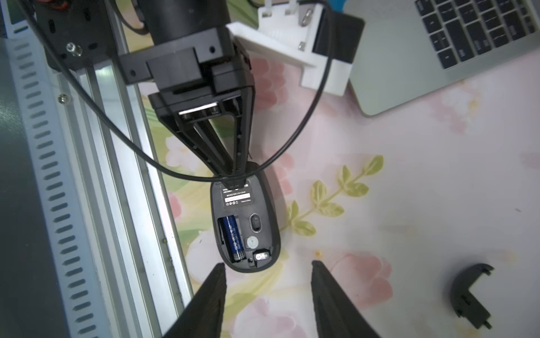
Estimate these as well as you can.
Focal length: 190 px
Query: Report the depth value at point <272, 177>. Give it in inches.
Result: Roughly 8.0 in.
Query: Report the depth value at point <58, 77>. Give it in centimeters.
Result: Roughly 21.4 cm.
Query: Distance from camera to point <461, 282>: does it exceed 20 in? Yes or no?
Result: No.
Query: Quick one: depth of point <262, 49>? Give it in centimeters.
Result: Roughly 12.6 cm.
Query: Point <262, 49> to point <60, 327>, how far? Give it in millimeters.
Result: Roughly 321 mm.
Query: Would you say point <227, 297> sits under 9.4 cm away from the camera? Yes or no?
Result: No.
